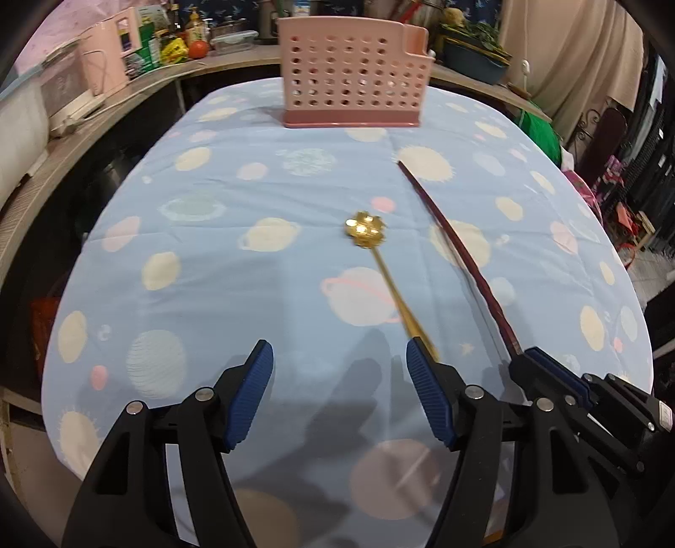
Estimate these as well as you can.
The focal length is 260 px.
**Question:** Give me the range from the camera to the spot at 149,327. Use m. Tell me briefly.
**Answer:** Maybe 0.137 m.

**Question:** Determine whether the spot at 442,348 or the spot at 489,121 is closer to the camera. Answer in a sentence.
**Answer:** It looks like the spot at 442,348 is nearer.

**Question:** Of the spot at 159,338 and the spot at 216,192, which sits deeper in the scene? Answer in a sentence.
**Answer:** The spot at 216,192 is further away.

**Question:** Not the pixel distance, the real one: how far is the spot at 159,338 from the spot at 507,156 in m? Tell me briefly.
**Answer:** About 0.448 m, straight-line.

**Question:** From where this photo was taken, how far away is the spot at 507,156 in m? Answer in a sentence.
**Answer:** It's about 0.290 m away.

**Question:** Compute the depth of the spot at 524,340 in camera coordinates. Use m. Answer in a sentence.
**Answer:** I'd estimate 0.145 m.

**Question:** Quick check: how far is the spot at 489,121 from the spot at 216,192 in m? Tell me briefly.
**Answer:** Straight line: 0.487 m.

